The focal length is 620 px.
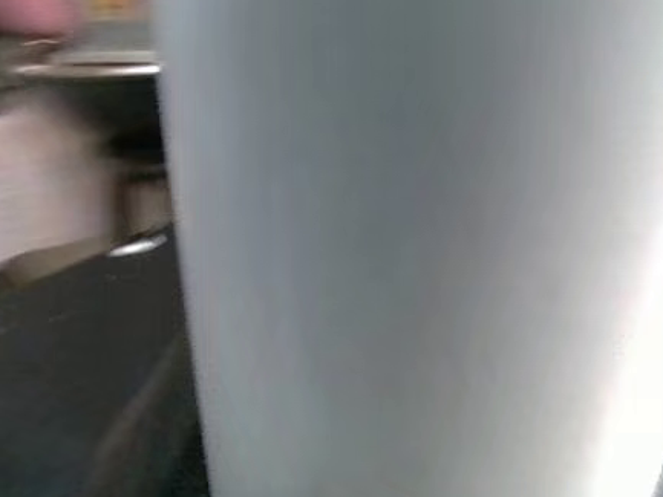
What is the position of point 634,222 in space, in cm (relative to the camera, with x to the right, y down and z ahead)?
(2.4, -0.2, 5.0)

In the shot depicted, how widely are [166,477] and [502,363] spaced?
3.3 centimetres

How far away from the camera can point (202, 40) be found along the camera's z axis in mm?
51

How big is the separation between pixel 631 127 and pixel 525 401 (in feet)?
0.082

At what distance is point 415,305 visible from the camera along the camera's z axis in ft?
0.173

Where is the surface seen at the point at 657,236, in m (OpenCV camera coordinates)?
(0.027, -0.001, 0.052)

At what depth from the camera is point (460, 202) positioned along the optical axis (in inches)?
1.93

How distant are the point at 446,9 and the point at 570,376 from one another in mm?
33

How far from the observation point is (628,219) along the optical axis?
5.0cm

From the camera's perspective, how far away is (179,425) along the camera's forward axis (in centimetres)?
6.1

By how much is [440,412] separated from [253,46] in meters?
0.035

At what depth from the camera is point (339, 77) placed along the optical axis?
0.047 m

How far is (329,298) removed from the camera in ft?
0.178

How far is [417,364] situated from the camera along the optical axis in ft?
0.179

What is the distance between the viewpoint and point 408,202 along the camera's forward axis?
0.163 feet

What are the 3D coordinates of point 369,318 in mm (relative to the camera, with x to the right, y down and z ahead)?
(3, 6, 54)
